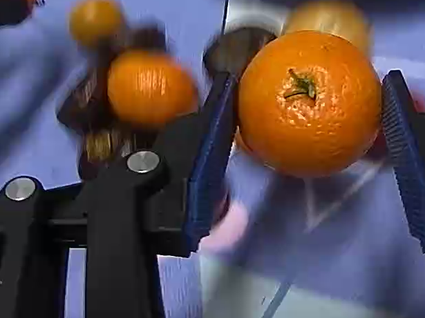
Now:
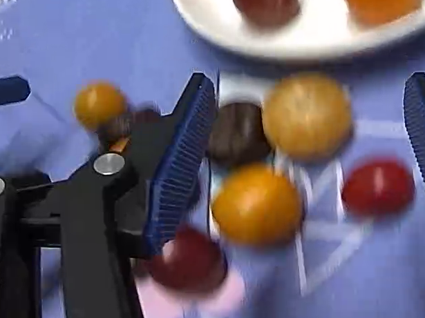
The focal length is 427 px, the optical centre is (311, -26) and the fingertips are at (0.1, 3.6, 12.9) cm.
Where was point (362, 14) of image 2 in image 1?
out of view
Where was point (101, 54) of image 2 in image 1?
out of view
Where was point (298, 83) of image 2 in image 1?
[321, 10]
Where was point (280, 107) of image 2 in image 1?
[303, 29]
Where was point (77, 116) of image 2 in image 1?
[72, 29]
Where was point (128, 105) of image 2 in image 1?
[127, 20]
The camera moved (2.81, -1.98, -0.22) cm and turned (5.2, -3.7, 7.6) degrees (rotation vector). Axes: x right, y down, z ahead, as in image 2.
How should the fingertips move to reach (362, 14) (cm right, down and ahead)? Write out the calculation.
Match in image 1: out of view, so can't triangulate
Depth ≈ 23.9 cm
Right of the camera = (x - centre x) × depth / focal length = (362 - 311) × 23.9 / 427 = 2.9 cm
Down from the camera = (y - centre y) × depth / focal length = (14 - (-26)) × 23.9 / 427 = 2.2 cm
Offset = (right, down, depth) - fingertips = (2.9, 2.2, 23.9) - (0.1, 3.6, 12.9) = (2.8, -1.4, 11.0) cm
Between the fingers? no
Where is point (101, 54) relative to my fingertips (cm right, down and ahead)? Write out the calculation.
Match in image 1: out of view, so can't triangulate
Depth ≈ 32.0 cm
Right of the camera ≈ -17.5 cm
Down from the camera ≈ 6.7 cm
Offset = (right, down, depth) - fingertips = (-17.5, 6.7, 32.0) - (0.1, 3.6, 12.9) = (-17.6, 3.1, 19.1) cm
Between the fingers? no
